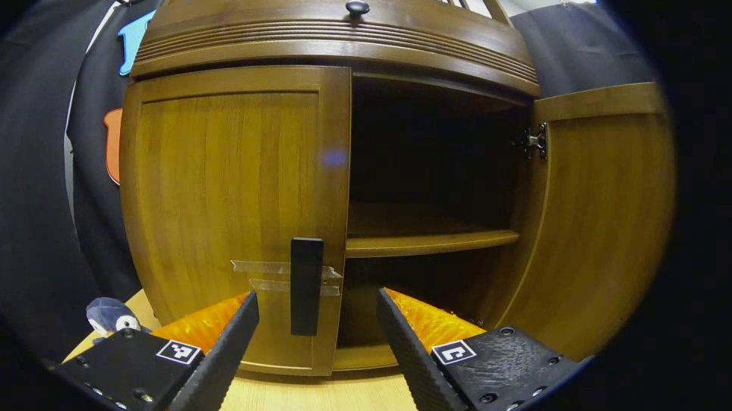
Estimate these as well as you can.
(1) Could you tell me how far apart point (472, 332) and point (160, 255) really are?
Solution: about 29.6 centimeters
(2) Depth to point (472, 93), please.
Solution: about 23.8 centimeters
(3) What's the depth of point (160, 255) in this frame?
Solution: about 19.5 centimeters
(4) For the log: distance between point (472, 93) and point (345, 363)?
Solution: about 47.4 centimeters
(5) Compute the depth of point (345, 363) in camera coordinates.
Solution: about 32.1 centimeters
